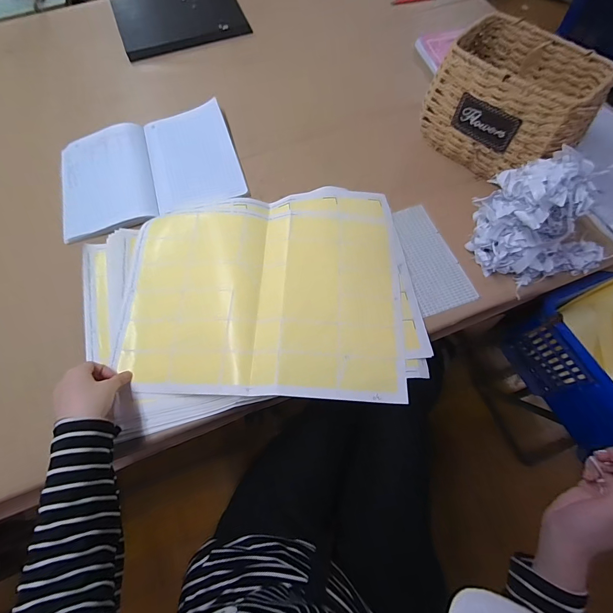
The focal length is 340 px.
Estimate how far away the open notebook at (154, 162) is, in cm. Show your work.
Edge pixels: (62, 192), (234, 145)
True size ≈ 34.9 cm
Size in pixels = √((234 − 62)² + (192 − 145)²) = 178 px
Distance from the camera = focal length × true size ÷ size in pixels = 340 × 34.9 ÷ 178 = 66.7 cm
